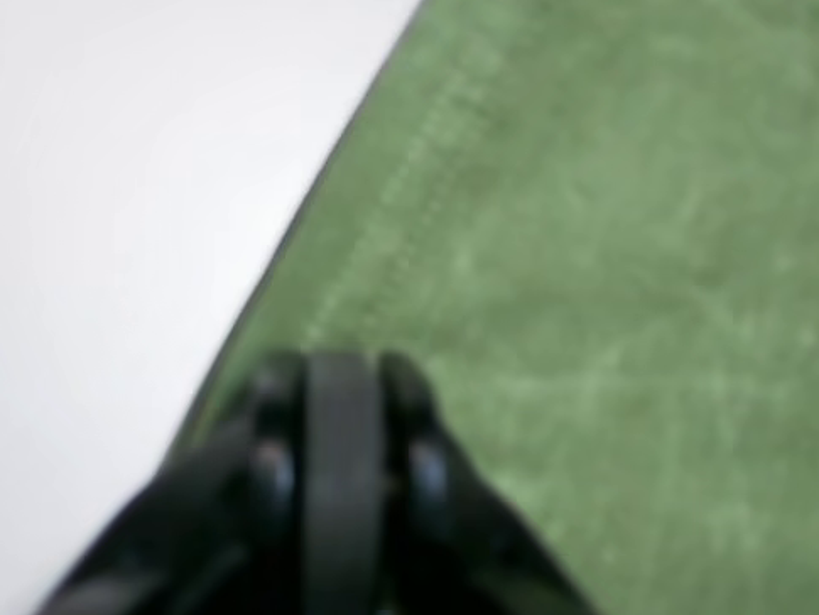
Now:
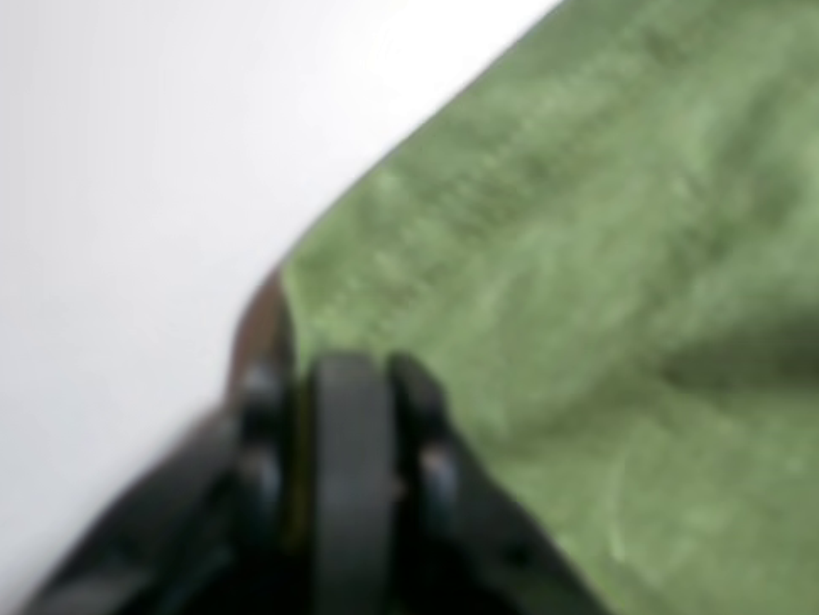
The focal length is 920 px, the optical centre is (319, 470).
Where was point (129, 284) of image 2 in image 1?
out of view
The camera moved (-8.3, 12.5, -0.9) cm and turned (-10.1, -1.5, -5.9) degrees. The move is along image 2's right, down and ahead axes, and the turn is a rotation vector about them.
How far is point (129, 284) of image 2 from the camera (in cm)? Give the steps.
Match in image 1: out of view, so can't triangulate
Estimated depth ≈ 11.1 cm
